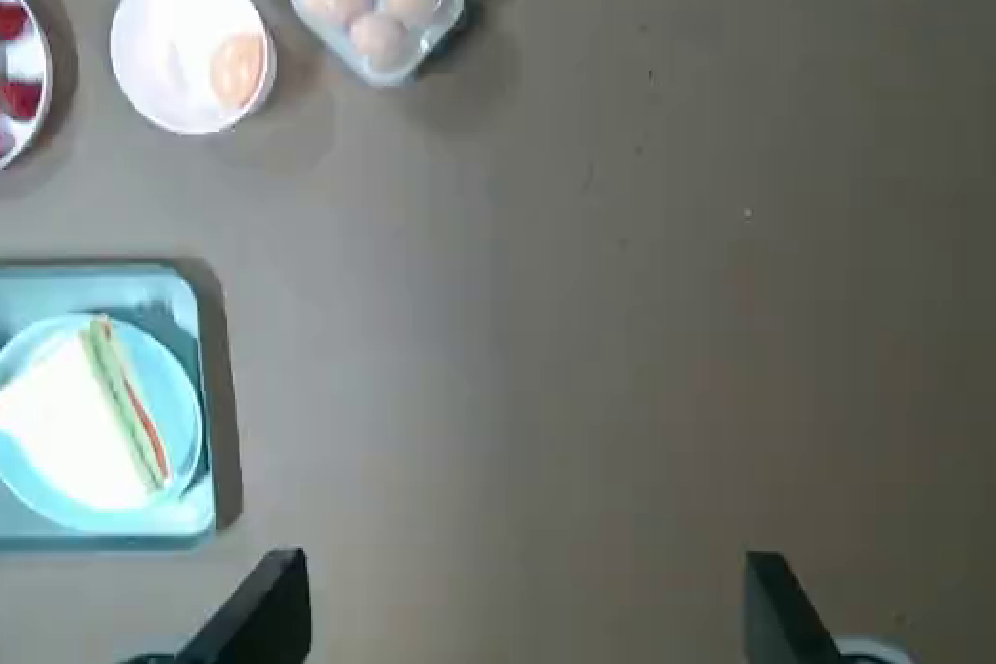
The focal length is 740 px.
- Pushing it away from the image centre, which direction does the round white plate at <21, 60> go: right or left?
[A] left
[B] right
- [A]
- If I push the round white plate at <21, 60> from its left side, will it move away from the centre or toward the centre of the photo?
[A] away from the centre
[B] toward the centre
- [B]
